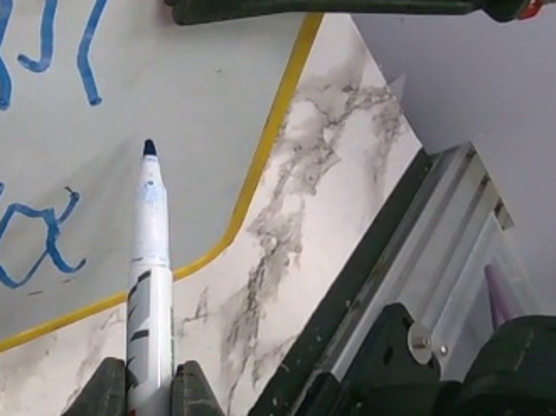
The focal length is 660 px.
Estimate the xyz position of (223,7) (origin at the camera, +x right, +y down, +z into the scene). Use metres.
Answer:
(-0.012, -0.041, 0.142)

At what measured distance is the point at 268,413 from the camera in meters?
0.363

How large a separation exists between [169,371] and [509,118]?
526 millimetres

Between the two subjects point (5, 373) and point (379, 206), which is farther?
point (379, 206)

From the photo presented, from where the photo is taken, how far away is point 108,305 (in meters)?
0.224

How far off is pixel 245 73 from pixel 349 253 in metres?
0.295

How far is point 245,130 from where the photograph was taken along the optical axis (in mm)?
196

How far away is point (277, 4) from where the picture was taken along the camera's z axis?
150 mm

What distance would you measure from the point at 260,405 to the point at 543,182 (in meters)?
0.371

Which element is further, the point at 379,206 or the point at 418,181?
the point at 418,181

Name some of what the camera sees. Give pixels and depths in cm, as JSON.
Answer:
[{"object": "white marker", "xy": [147, 261], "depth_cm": 13.7}]

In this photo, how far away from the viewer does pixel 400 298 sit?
0.485 metres

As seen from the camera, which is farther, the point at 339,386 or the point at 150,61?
the point at 339,386

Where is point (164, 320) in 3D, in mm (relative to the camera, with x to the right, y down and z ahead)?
(-23, 23, 132)

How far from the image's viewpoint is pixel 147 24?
0.469ft

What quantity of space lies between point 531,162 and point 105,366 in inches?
21.36

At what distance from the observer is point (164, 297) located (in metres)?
0.135

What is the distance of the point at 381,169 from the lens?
51.8 cm
